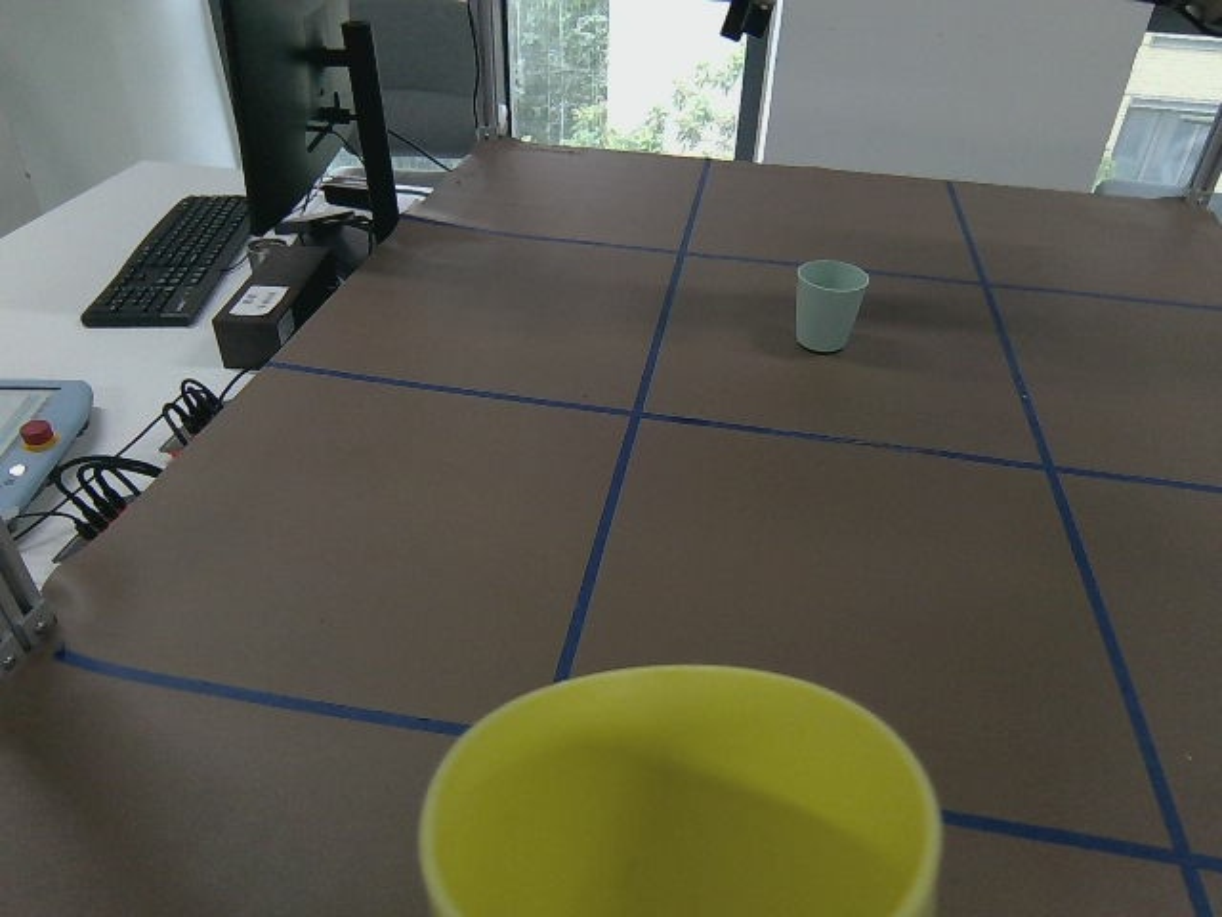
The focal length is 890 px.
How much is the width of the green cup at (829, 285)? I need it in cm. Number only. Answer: 6.6
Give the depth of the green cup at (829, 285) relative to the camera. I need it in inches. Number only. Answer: 39.7
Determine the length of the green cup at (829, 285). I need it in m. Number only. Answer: 0.105
